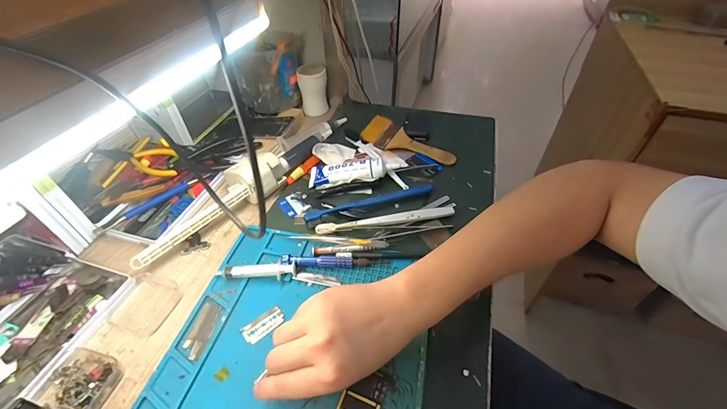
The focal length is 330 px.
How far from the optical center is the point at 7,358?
31.8cm

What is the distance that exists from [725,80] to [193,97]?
3.408 ft

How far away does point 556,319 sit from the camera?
3.470 feet

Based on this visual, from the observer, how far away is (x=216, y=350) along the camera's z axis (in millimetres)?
325

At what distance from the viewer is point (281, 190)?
491 millimetres

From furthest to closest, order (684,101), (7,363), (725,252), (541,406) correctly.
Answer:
(684,101) > (541,406) > (7,363) > (725,252)

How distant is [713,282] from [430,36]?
2.025m

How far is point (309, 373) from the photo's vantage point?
0.819 feet

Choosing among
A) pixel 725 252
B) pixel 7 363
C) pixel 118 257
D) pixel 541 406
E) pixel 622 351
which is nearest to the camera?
pixel 725 252

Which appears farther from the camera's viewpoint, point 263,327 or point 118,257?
point 118,257

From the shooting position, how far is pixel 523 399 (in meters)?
0.500

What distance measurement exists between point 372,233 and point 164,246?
0.249 metres

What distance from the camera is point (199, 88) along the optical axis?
681 mm

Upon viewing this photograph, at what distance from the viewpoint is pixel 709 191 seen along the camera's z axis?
0.240 m

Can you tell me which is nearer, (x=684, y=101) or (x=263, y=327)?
(x=263, y=327)

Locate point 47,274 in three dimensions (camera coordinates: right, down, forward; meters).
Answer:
(-0.356, 0.078, 0.374)

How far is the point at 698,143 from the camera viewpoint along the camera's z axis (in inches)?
23.02

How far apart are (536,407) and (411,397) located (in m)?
0.317

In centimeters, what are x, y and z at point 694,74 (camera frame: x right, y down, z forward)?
(63.2, -24.8, 63.3)

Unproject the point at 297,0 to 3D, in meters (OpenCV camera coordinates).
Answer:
(-0.110, -0.342, 0.556)

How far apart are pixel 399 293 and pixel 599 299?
3.464ft

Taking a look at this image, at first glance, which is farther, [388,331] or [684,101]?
[684,101]

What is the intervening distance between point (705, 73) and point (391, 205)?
0.695 meters
